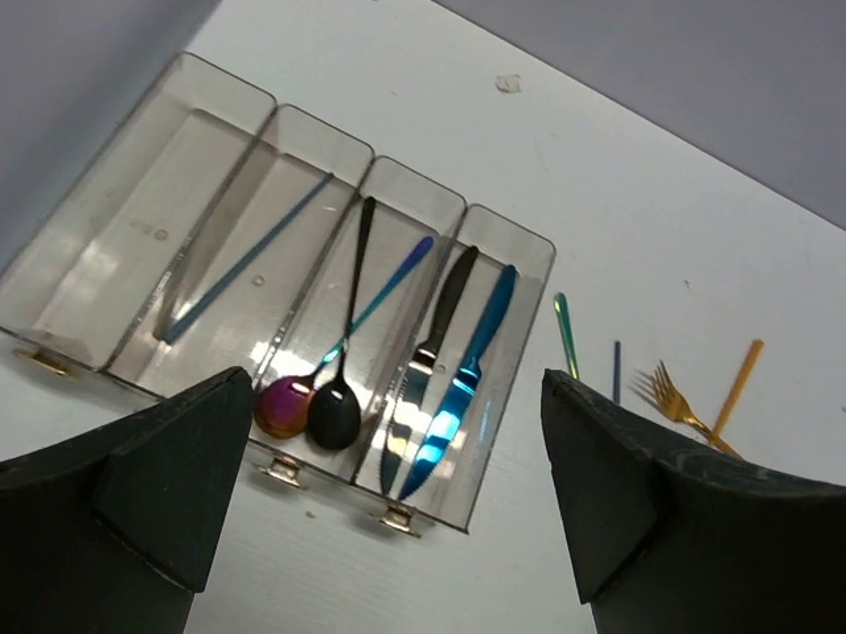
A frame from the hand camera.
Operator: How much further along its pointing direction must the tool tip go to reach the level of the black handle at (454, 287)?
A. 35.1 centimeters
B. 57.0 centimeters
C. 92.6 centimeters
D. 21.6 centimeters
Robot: D
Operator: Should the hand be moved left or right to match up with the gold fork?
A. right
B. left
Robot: A
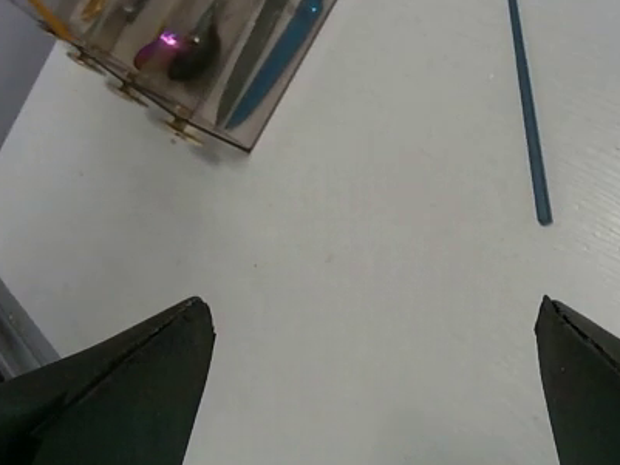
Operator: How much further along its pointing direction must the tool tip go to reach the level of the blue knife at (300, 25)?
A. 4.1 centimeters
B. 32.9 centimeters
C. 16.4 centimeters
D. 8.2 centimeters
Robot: B
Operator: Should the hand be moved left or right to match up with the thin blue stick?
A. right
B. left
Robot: A
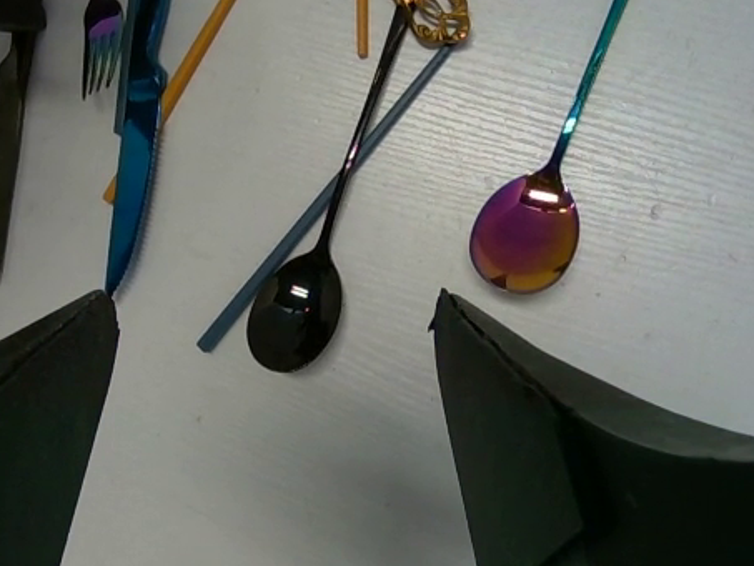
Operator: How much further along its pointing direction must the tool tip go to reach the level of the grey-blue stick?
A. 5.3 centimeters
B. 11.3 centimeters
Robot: B
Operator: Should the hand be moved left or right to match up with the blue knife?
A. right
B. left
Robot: B
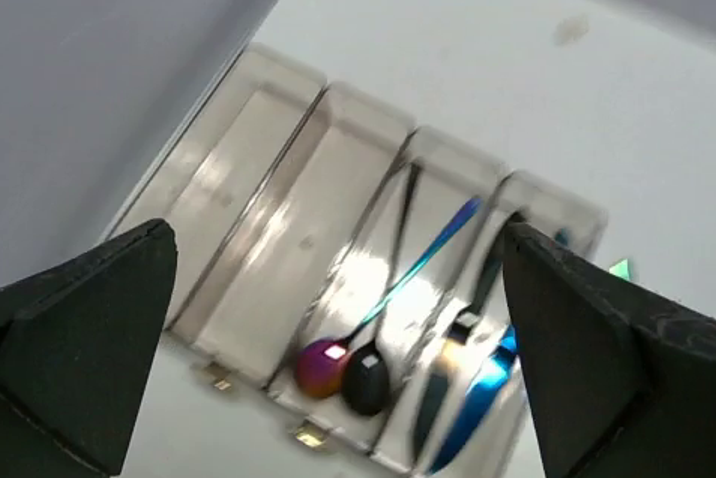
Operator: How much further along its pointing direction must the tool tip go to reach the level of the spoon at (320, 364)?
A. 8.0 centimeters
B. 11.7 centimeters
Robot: A
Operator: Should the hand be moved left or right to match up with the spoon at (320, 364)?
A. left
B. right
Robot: A
